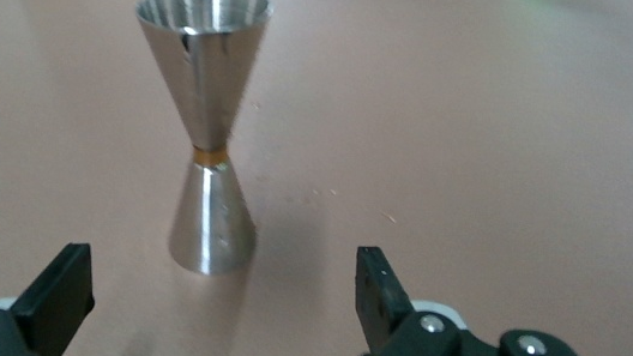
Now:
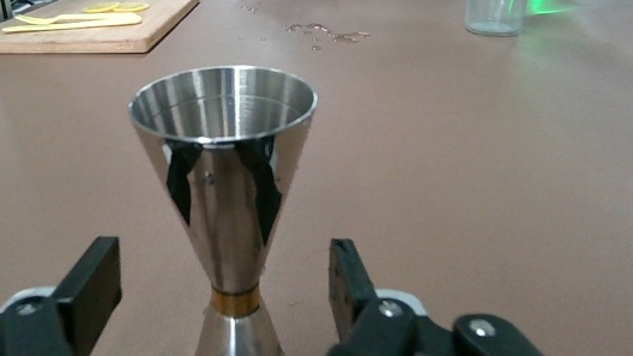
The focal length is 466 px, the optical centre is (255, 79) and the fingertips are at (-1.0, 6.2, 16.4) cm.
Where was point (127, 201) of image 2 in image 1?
[135, 100]
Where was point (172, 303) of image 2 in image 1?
[166, 172]
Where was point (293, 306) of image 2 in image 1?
[262, 180]
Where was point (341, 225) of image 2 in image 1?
[312, 128]
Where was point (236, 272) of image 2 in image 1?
[208, 133]
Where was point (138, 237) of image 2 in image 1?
[143, 127]
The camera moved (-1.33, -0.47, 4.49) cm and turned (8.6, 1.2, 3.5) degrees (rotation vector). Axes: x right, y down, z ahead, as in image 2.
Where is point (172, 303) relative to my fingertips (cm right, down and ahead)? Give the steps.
Same point in image 1: (166, 172)
Lens distortion: small
Corrected for the turn = (166, 172) rotated by (-8.6, -1.2, -3.5) degrees = (160, 254)
Parallax in y = 254 - 303 = -49 px
Pixels from centre = 254 - 79 = 175 px
Depth = (focal length × move down - pixels from centre × move ahead) / parallax = (466 × (-0.47) - 175 × 4.49) / (-49) = (-219.02 - 785.75) / (-49) = -1004.77 / (-49) = 20.5 cm
Right of the camera = (x - centre x) × depth / focal length = (172 - 255) × 20.5 / 466 = -3.7 cm
Down from the camera = (y - centre y) × depth / focal length = (303 - 79) × 20.5 / 466 = 9.9 cm
From the fingertips = (right, down, depth) - fingertips = (-3.7, 9.9, 20.5) - (-1.0, 6.2, 16.4) = (-2.7, 3.7, 4.1) cm
Would closing now pinch that exact spot? no
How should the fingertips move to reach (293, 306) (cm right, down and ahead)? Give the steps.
Same point in image 1: (262, 180)
Lens distortion: small
Corrected for the turn = (262, 180) rotated by (-8.6, -1.2, -3.5) degrees = (261, 256)
Parallax in y = 256 - 306 = -50 px
Pixels from centre = 256 - 79 = 177 px
Depth = (focal length × move down - pixels from centre × move ahead) / parallax = (466 × (-0.47) - 177 × 4.49) / (-50) = (-219.02 - 794.73) / (-50) = -1013.75 / (-50) = 20.3 cm
Right of the camera = (x - centre x) × depth / focal length = (293 - 255) × 20.3 / 466 = 1.7 cm
Down from the camera = (y - centre y) × depth / focal length = (306 - 79) × 20.3 / 466 = 9.9 cm
From the fingertips = (right, down, depth) - fingertips = (1.7, 9.9, 20.3) - (-1.0, 6.2, 16.4) = (2.7, 3.7, 3.9) cm
Would closing now pinch that exact spot? no
